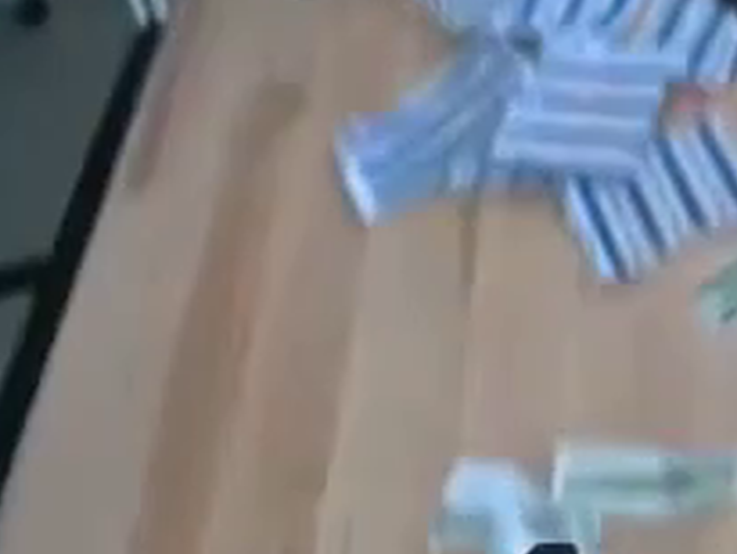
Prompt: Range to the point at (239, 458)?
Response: 0.419 meters

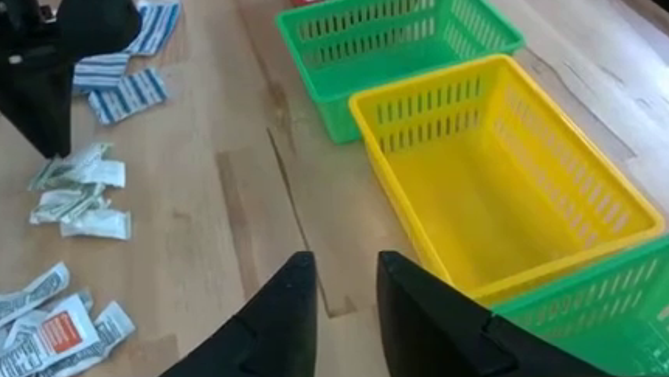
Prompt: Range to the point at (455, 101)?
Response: 0.347 meters

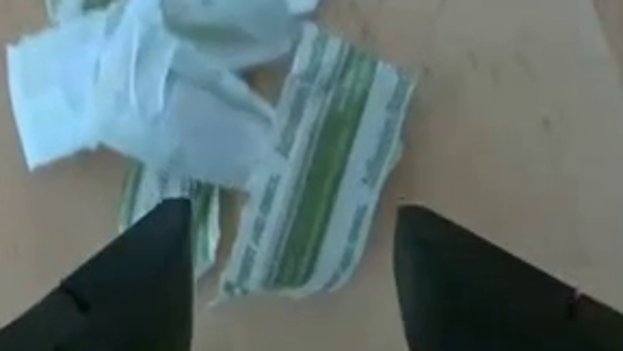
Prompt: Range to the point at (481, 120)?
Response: 0.132 meters

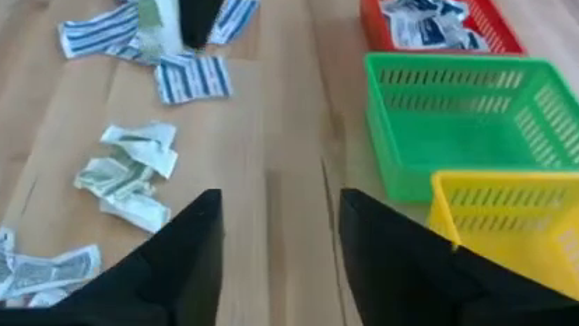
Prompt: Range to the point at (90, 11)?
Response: 0.440 meters

